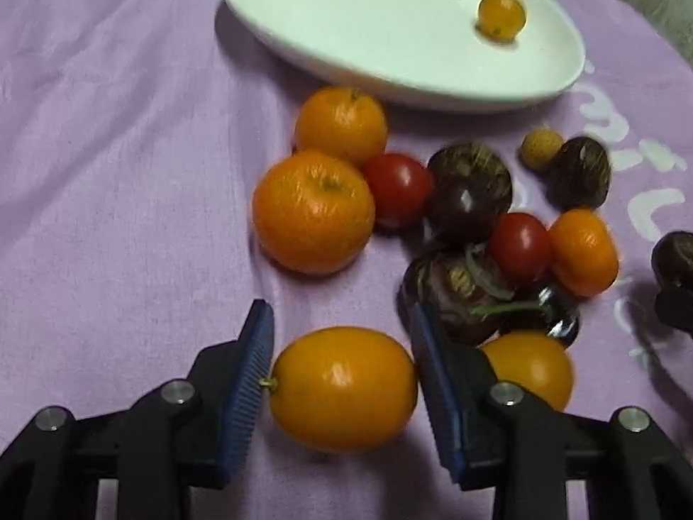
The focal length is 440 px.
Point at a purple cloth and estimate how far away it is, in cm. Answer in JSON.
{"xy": [15, 224], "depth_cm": 15.0}
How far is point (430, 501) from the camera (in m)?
0.113
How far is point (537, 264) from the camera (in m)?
0.161
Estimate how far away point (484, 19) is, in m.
0.283
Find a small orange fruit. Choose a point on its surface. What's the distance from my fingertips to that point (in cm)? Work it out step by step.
Where the fingertips would meet: at (339, 313), depth ≈ 13.1 cm
Small orange fruit: at (338, 121), depth ≈ 17.9 cm
Forward = object depth − fingertip depth = 17.9 − 13.1 = 4.8 cm
Right of the fingertips ≈ 0.0 cm
Down from the fingertips ≈ -6.7 cm
Total distance = √(forward² + right² + down²) = √(4.8² + 0.0² + (-6.7)²) = 8.2 cm
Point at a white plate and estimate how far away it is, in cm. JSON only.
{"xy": [346, 0], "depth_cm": 29.6}
